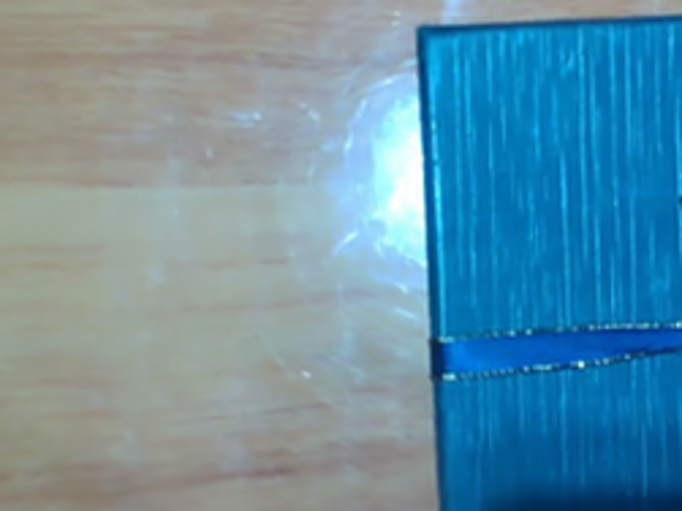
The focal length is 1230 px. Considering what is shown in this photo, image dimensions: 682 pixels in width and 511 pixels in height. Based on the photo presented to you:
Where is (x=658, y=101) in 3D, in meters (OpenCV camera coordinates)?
(0.073, -0.035, 0.277)

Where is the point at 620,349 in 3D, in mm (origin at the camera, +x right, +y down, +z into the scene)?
(63, 21, 274)

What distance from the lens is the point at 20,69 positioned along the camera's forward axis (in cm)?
37.2

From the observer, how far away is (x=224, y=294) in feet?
1.192

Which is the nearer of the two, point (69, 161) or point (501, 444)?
point (501, 444)

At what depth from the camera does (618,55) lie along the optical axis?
0.279 meters

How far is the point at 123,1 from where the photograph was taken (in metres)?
0.370

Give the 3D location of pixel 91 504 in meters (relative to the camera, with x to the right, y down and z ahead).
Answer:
(-0.071, 0.072, 0.363)

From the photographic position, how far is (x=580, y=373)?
10.80 inches

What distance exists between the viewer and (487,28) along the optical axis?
0.283 meters

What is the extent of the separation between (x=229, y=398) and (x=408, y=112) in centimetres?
9.8

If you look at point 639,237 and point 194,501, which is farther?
point 194,501

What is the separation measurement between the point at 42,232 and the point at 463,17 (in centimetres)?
13.7

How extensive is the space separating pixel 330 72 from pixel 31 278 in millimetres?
105

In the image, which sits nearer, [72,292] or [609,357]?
[609,357]

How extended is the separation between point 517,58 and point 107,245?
0.474ft

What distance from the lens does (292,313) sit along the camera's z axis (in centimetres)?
36.1

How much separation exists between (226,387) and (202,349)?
13 millimetres

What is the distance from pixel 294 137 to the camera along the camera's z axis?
364 mm

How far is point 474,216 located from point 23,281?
0.498ft

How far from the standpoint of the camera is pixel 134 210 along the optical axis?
367 mm
